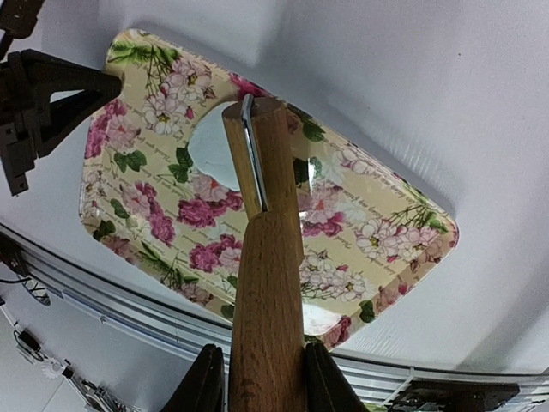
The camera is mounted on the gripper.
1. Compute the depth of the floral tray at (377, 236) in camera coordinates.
21.9 centimeters
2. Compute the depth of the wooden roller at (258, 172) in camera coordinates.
13.6 centimeters
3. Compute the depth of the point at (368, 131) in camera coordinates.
18.4 centimeters
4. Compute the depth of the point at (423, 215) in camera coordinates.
19.9 centimeters
